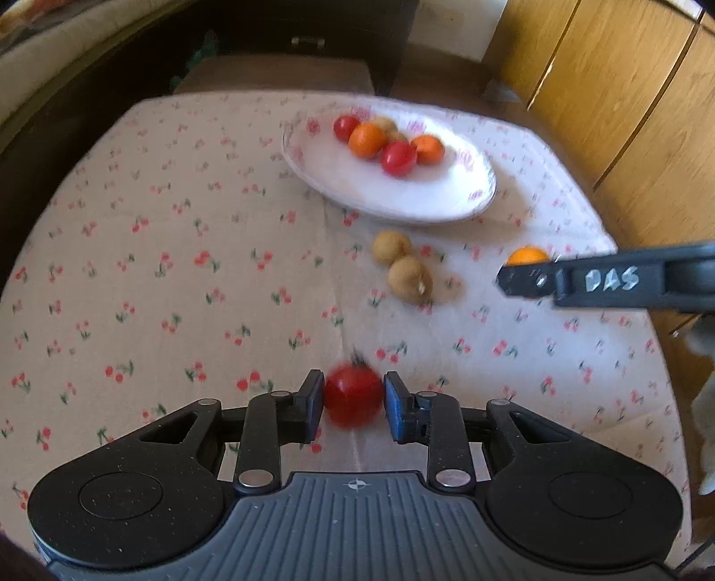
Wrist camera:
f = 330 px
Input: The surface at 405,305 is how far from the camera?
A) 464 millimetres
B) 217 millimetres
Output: B
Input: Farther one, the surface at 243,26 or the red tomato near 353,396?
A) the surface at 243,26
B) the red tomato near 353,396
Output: A
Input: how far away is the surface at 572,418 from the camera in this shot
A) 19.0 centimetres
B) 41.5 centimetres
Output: A
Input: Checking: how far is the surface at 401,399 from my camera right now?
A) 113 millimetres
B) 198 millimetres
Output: A
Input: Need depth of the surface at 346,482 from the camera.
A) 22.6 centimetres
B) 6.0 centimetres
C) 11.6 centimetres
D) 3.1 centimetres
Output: B
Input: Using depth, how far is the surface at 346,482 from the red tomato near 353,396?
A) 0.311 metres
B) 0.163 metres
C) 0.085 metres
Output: C
